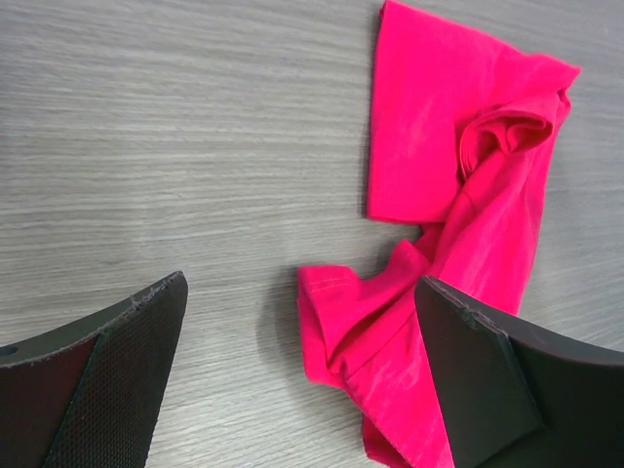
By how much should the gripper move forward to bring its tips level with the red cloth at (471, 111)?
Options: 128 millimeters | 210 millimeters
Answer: 210 millimeters
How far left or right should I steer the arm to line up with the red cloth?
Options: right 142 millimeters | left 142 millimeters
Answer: right 142 millimeters
